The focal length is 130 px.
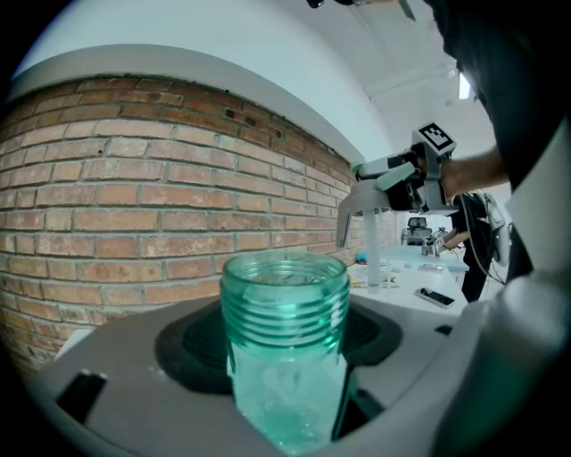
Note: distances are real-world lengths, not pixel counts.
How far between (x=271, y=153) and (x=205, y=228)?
1.107 ft

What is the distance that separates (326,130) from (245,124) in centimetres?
34.1

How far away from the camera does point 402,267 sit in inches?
26.76

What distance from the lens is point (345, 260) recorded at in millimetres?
777

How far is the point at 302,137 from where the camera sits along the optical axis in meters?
0.54

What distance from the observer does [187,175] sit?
28.4cm

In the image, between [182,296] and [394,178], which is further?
[182,296]

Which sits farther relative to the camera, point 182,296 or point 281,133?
point 281,133

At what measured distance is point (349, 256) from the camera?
80.9 centimetres

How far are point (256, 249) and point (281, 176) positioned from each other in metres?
0.27

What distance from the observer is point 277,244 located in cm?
45.5

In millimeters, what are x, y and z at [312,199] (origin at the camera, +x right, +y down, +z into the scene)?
(126, -131, 577)

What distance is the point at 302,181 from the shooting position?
54.0 cm

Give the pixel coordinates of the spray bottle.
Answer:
(286, 349)

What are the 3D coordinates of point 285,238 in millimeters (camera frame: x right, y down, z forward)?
(7, 35, 480)

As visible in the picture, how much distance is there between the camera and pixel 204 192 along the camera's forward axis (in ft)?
1.03

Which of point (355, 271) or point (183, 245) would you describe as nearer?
point (183, 245)

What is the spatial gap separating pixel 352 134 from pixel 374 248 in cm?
68.6
